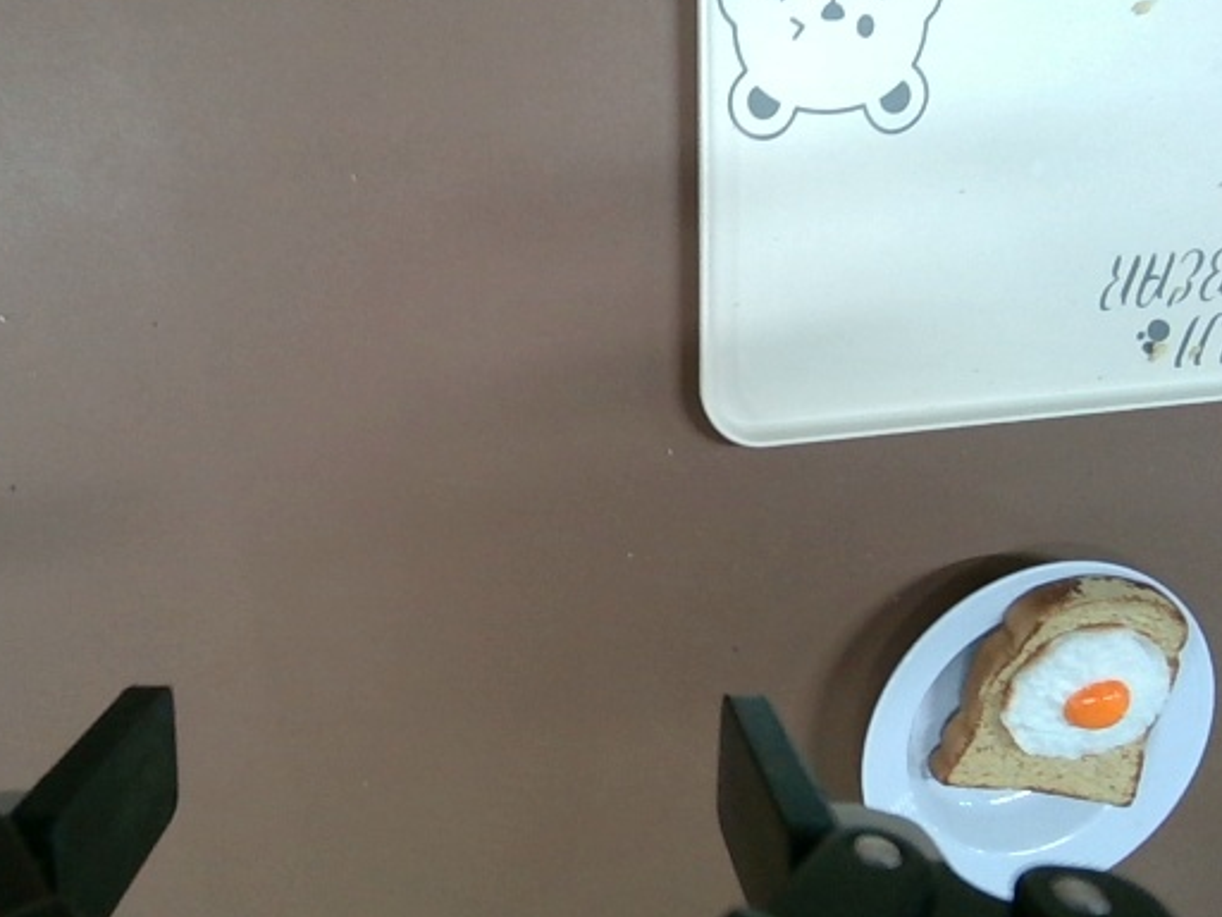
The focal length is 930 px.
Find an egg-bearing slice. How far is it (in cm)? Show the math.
Location: (1087, 696)
Edges: (1003, 719), (1168, 664)
Span in the image = sqrt((1168 - 1003)^2 + (719 - 664)^2) = 174 px
Physical span: about 9.3 cm
Distance = focal length * physical span / span in the image = 930 * 9.3 / 174 = 49.7 cm
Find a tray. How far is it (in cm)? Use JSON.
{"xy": [982, 158], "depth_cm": 47.3}
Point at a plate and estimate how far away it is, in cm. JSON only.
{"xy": [991, 837], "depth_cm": 55.0}
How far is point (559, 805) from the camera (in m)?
0.53
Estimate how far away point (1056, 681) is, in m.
0.50
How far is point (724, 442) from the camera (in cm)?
49.1
